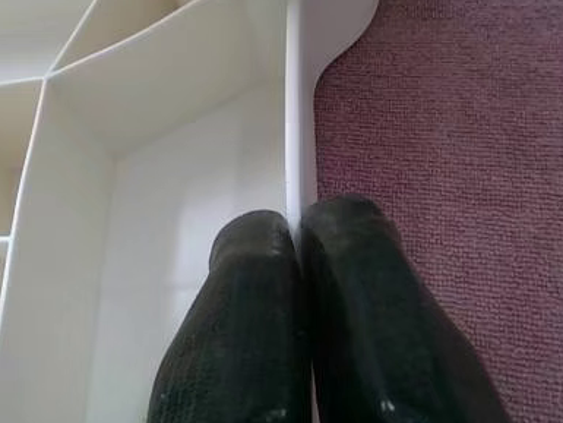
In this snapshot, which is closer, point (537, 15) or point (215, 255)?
point (215, 255)

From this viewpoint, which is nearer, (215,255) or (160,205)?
(215,255)

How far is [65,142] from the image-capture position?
14.6 centimetres

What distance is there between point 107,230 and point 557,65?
0.397 ft

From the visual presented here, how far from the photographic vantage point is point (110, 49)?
0.140m

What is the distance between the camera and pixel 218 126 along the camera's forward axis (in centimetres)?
15.9

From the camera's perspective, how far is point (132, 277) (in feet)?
0.485

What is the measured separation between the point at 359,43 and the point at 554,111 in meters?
0.053

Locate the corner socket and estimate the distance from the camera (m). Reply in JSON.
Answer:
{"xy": [350, 6], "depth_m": 0.144}

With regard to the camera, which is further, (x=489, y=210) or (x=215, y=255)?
(x=489, y=210)

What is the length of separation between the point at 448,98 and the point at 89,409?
0.113m

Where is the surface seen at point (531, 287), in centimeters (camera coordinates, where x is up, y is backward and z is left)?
(-1.5, -12.5, -5.1)

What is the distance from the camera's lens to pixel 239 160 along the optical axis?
0.152m

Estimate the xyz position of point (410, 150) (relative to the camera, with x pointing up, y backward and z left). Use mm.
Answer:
(15, -145, -31)

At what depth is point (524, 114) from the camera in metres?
0.143

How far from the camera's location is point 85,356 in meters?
0.137

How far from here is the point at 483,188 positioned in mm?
136
